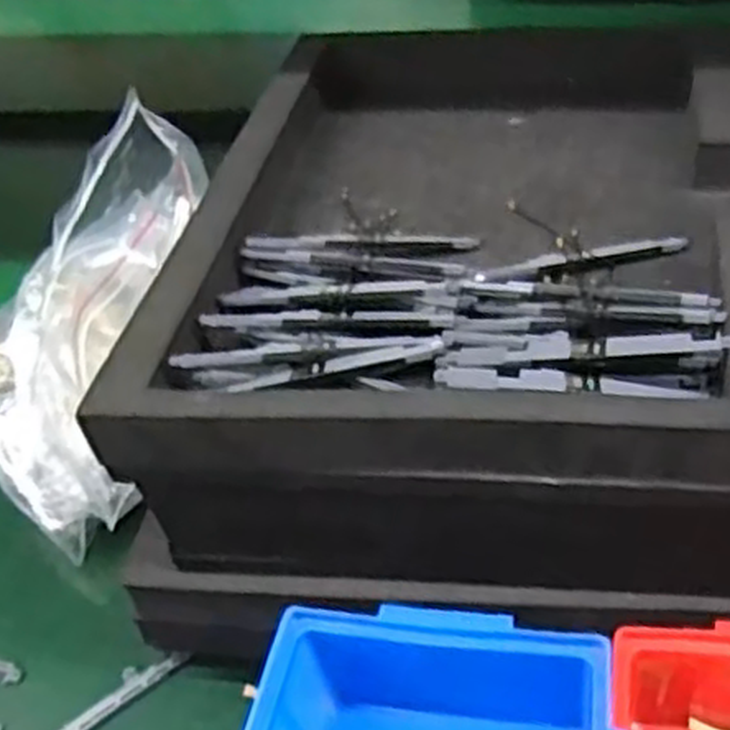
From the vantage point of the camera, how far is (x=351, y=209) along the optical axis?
0.423m

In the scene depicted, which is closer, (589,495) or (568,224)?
(589,495)

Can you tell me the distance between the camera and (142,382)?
0.318 metres

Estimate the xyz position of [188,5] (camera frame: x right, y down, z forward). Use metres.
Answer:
(-0.243, -0.502, 1.355)

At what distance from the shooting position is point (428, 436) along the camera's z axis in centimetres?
29.1

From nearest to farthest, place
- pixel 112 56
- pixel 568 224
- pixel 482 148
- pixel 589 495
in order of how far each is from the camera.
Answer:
pixel 589 495 → pixel 568 224 → pixel 482 148 → pixel 112 56

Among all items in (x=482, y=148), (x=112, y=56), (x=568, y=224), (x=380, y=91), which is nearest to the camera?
(x=568, y=224)

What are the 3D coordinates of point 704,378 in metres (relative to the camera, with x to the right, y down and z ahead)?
(0.116, 0.005, 0.307)

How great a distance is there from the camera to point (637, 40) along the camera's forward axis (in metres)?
0.460

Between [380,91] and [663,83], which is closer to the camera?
[663,83]

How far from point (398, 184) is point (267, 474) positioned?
0.597 ft

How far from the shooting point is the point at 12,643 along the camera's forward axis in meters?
0.437

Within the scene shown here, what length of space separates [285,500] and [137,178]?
0.614 ft

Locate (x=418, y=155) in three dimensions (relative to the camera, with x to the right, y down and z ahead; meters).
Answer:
(0.026, -0.100, 0.448)

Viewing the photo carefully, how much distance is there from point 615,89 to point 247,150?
0.187 meters

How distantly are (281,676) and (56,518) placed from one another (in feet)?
0.542

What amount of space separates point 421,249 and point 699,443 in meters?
0.157

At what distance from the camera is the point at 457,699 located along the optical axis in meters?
0.359

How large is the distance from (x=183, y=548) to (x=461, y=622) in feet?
0.348

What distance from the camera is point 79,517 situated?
451mm

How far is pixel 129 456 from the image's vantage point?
0.321 meters

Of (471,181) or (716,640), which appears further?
(471,181)

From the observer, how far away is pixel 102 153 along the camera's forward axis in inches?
16.26
